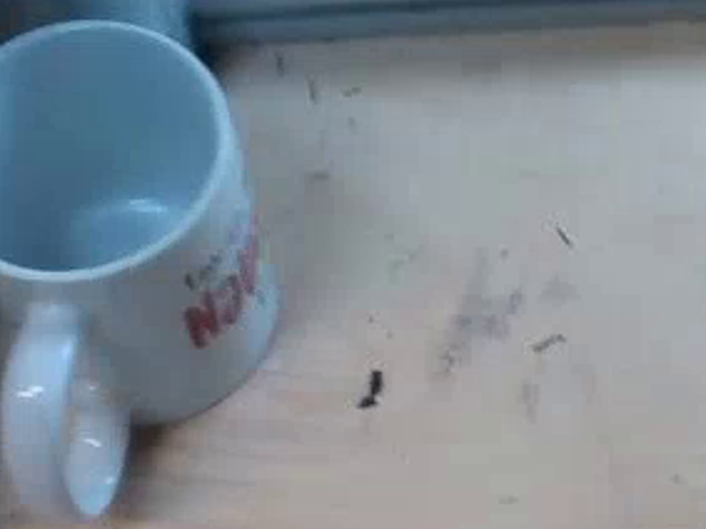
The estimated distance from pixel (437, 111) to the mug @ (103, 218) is 0.12 m.
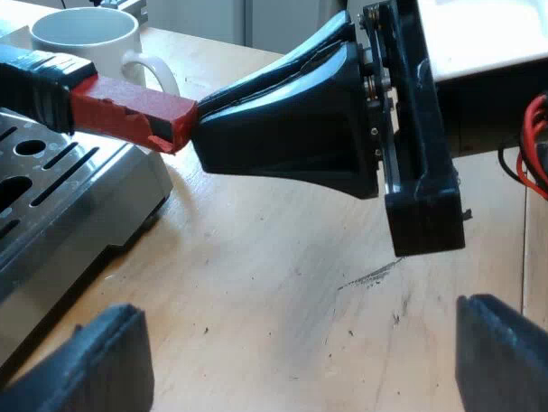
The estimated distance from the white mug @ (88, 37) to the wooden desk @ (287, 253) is 0.25 m.
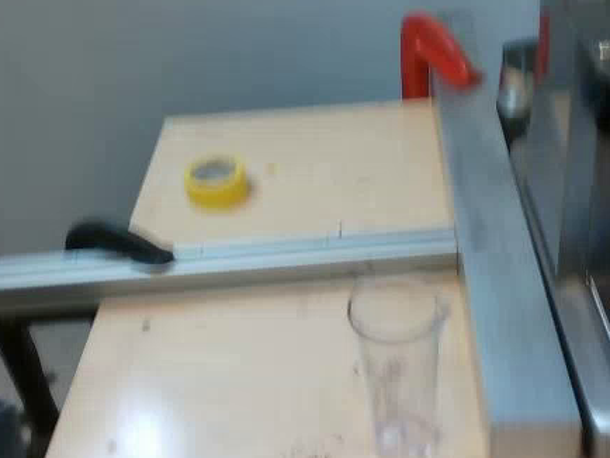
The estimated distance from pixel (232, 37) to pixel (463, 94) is 0.40 m.
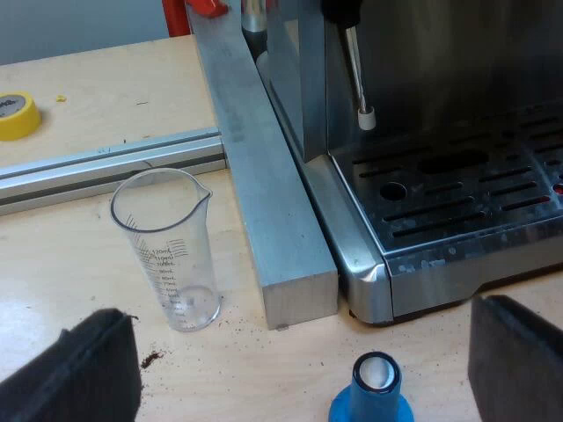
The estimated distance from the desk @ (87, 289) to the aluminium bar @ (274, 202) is 0.16 m.
